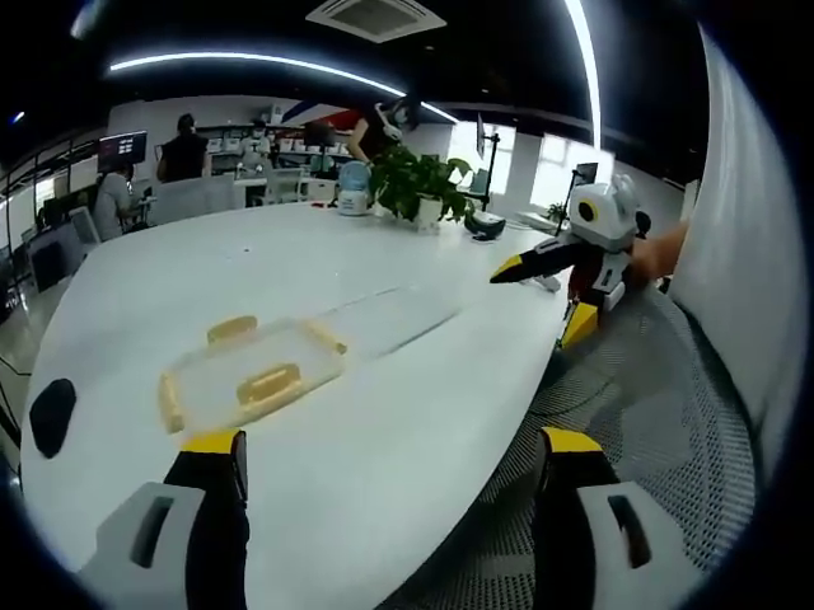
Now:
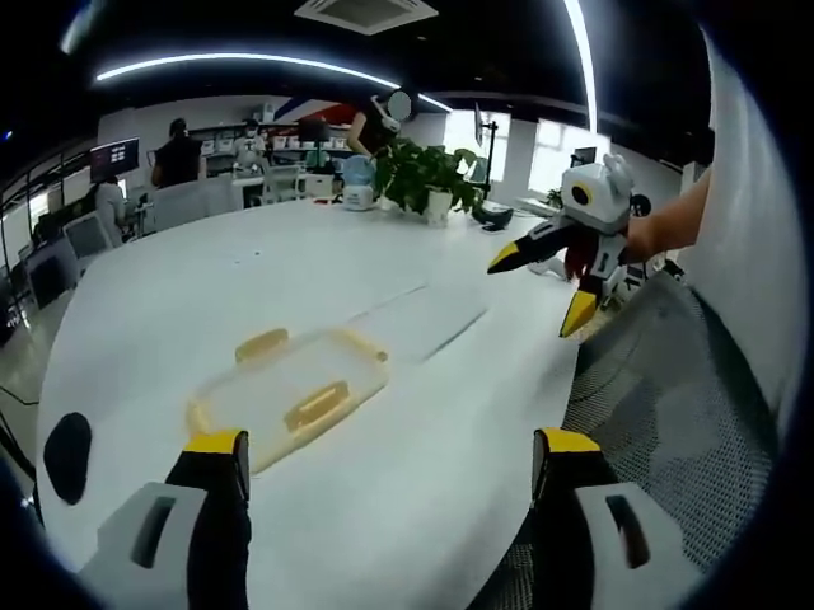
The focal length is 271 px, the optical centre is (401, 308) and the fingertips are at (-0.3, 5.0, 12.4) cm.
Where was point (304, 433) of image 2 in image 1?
[255, 409]
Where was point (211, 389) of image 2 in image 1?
[183, 366]
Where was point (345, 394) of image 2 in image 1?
[296, 377]
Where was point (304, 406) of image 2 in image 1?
[255, 382]
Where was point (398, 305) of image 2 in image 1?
[369, 304]
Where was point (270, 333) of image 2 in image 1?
[240, 319]
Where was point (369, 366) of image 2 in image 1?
[327, 356]
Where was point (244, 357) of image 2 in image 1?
[216, 338]
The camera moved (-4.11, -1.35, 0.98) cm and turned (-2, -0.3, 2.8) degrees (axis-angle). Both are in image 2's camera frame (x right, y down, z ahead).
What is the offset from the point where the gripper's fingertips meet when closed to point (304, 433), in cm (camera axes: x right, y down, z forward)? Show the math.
Same point in image 1: (255, 409)
Lens distortion: too large to triangulate
Estimated depth: about 18.0 cm
Right of the camera: about -7.3 cm
Down from the camera: about 9.6 cm
Offset = (right, down, depth) - fingertips = (-7.3, 9.6, 18.0) - (-0.3, 5.0, 12.4) = (-7.0, 4.6, 5.6) cm
Between the fingers? no
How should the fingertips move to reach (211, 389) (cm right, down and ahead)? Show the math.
Same point in image 1: (183, 366)
Lens distortion: too large to triangulate
Estimated depth: about 20.5 cm
Right of the camera: about -18.3 cm
Down from the camera: about 7.9 cm
Offset = (right, down, depth) - fingertips = (-18.3, 7.9, 20.5) - (-0.3, 5.0, 12.4) = (-18.0, 2.9, 8.1) cm
Between the fingers? no
